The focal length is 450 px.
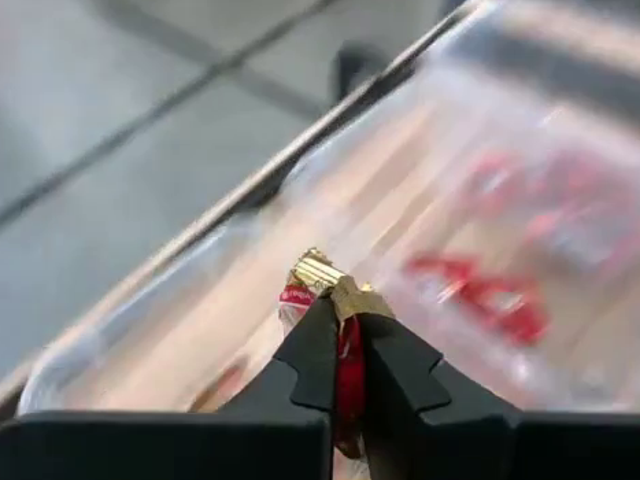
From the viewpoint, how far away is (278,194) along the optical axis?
0.508 m

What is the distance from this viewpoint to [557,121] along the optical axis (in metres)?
0.563

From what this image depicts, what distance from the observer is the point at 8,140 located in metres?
1.893

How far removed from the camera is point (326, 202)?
0.499 meters

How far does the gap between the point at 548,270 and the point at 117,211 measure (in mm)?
1546

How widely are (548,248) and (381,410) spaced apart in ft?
1.423

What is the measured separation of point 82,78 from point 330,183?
2.138 metres

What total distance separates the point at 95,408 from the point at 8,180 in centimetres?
178.2

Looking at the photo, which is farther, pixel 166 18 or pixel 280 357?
pixel 166 18

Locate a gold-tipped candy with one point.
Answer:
(326, 276)

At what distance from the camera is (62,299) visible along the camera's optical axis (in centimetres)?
141.5

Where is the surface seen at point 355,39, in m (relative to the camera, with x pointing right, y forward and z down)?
(0.179, 2.264, -1.018)

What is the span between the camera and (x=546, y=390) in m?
0.370

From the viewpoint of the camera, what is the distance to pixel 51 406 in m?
0.375

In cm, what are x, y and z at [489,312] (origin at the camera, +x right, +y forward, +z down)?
(15.3, 40.3, 6.5)

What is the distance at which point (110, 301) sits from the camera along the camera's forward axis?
422mm

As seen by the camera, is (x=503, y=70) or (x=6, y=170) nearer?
(x=503, y=70)

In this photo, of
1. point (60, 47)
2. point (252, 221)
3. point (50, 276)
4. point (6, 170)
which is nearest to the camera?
point (252, 221)
